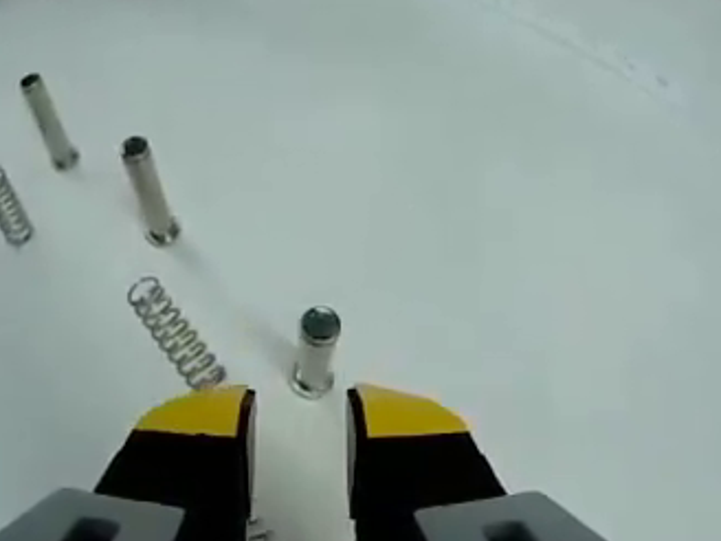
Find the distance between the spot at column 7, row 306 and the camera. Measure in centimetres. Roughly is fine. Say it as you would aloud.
seventeen centimetres
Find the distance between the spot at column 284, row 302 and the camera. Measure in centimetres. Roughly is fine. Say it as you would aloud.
nineteen centimetres
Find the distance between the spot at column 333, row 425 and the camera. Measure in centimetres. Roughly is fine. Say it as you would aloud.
seventeen centimetres
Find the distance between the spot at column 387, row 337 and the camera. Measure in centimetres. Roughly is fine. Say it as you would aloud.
nineteen centimetres
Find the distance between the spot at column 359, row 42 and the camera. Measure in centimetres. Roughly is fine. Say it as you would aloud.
thirty centimetres
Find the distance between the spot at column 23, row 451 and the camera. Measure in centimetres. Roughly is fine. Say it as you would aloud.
fourteen centimetres
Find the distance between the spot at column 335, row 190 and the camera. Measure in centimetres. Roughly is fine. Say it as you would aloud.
twenty-three centimetres
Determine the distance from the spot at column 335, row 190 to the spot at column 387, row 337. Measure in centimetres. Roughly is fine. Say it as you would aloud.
eight centimetres
